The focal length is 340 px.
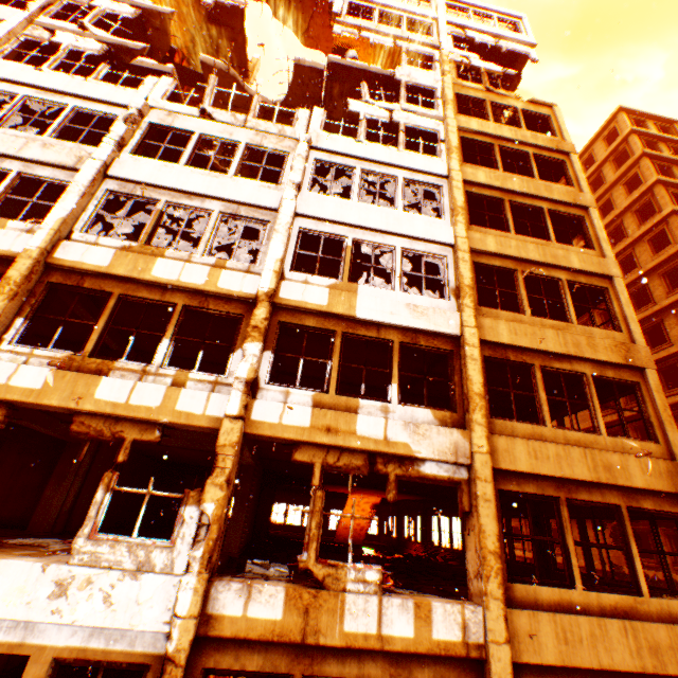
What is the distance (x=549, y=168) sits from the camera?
12.6 metres

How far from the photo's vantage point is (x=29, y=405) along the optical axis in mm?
6285

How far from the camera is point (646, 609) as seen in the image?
6.31 m

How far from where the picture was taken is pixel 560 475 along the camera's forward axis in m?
7.09

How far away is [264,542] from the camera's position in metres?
14.1

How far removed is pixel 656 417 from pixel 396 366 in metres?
6.57

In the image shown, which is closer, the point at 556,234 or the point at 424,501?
the point at 556,234

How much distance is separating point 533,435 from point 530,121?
1477 cm

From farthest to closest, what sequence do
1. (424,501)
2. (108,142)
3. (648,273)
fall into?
(648,273) > (424,501) > (108,142)

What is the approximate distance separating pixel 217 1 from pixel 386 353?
54.6 feet

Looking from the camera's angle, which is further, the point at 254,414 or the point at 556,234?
the point at 556,234

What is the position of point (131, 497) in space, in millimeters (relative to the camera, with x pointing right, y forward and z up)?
(-8324, 13625, -6365)

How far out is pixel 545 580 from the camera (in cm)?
634

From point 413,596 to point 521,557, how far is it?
3312 cm

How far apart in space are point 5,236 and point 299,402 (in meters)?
7.52

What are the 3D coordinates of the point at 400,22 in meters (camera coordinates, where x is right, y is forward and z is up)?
(3.16, 17.28, 16.12)

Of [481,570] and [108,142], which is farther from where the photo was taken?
[108,142]

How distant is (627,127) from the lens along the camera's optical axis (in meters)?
27.1

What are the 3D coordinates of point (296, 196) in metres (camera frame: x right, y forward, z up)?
(-1.19, 9.44, 3.97)

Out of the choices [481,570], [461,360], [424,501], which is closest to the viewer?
[481,570]

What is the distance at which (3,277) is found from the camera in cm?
731

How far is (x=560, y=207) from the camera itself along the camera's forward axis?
11547 mm

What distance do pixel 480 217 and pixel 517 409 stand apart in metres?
7.51
